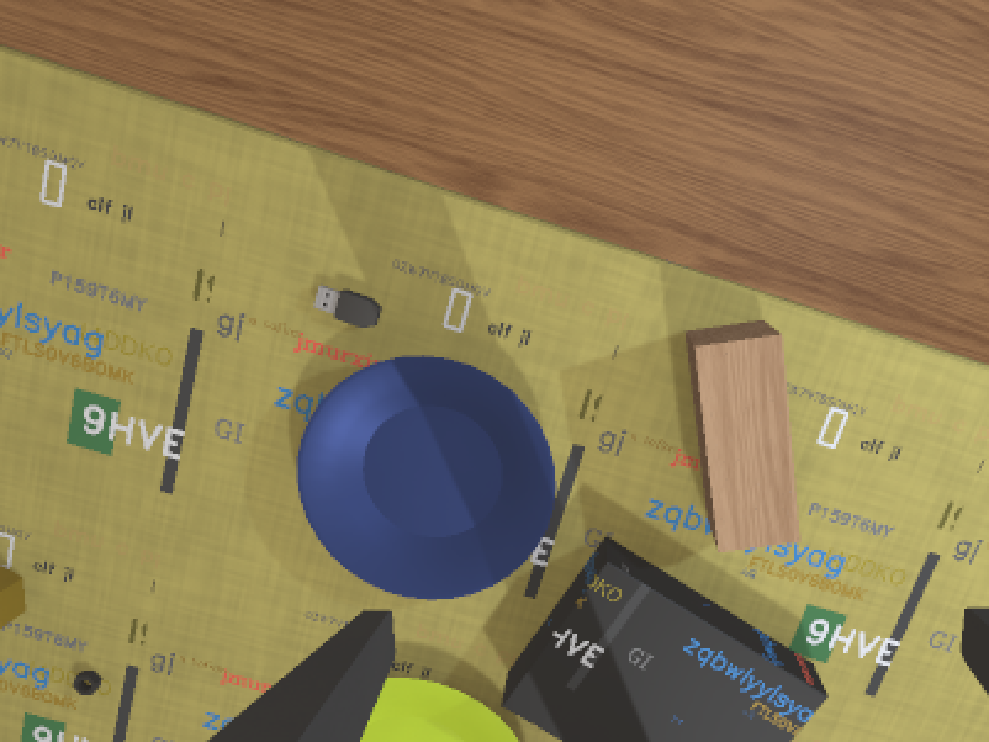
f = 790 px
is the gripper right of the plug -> Yep
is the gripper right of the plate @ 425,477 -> Yep
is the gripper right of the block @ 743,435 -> Nope
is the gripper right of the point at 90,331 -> Yep
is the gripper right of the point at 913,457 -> Nope
